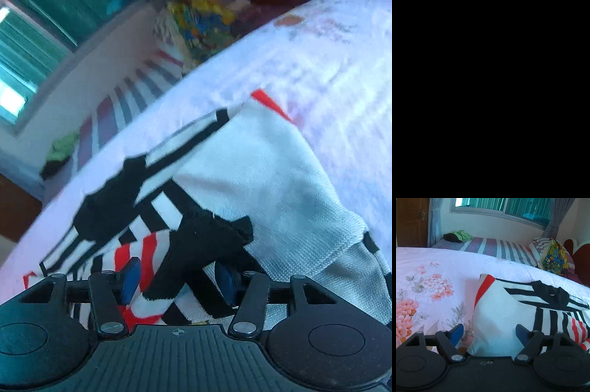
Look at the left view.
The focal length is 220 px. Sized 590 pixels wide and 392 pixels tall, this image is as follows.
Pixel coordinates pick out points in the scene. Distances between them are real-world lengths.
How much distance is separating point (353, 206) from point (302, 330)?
136 millimetres

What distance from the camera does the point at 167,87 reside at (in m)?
1.014

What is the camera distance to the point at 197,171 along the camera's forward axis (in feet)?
0.759

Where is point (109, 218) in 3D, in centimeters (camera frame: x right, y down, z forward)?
(-11.6, 3.0, 28.5)

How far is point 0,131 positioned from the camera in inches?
50.22

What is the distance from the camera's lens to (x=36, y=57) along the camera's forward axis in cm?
124.8

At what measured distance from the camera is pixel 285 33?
0.296 meters

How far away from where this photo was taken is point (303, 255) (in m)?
0.140

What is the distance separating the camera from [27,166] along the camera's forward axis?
1.535m

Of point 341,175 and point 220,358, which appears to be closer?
point 220,358

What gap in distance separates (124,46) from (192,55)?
0.720 metres

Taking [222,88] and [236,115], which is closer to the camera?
[236,115]

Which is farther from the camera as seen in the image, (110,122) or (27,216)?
(27,216)

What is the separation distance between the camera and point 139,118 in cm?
40.5

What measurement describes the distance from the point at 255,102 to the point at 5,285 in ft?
2.554

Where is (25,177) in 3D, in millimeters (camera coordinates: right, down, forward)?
(-1423, -180, 1487)

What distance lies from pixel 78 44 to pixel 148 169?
1.678 meters

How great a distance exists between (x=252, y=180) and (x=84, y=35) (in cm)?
181.8

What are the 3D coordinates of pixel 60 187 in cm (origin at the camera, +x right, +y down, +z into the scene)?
(-81.7, -6.2, 118.1)

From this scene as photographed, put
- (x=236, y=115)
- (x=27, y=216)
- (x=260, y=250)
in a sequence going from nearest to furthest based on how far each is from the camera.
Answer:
1. (x=260, y=250)
2. (x=236, y=115)
3. (x=27, y=216)

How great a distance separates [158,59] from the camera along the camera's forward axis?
4.313 ft

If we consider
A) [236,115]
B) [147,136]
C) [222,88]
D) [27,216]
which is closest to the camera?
[236,115]

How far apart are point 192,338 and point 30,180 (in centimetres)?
203.6
